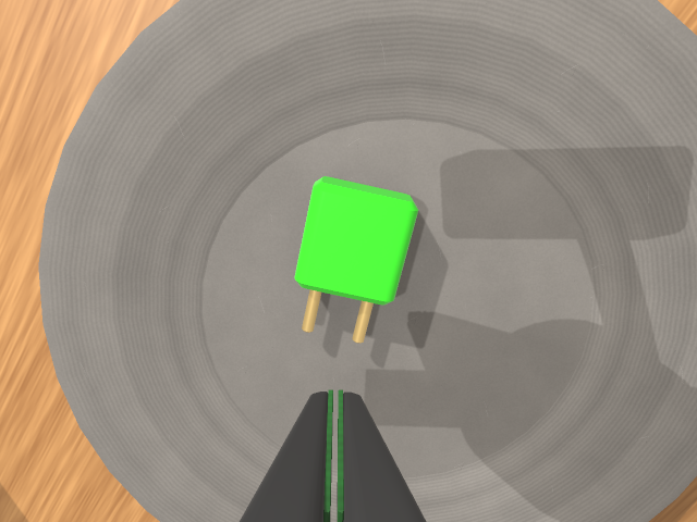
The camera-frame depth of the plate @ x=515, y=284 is nineteen centimetres.
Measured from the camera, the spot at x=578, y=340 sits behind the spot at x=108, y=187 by three centimetres.
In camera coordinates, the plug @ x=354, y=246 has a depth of seventeen centimetres.
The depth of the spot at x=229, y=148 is seventeen centimetres.
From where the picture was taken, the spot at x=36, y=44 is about seventeen centimetres away.
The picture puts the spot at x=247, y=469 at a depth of twenty-one centimetres.
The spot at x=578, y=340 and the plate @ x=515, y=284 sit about three centimetres from each other.
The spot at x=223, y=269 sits nineteen centimetres from the camera.
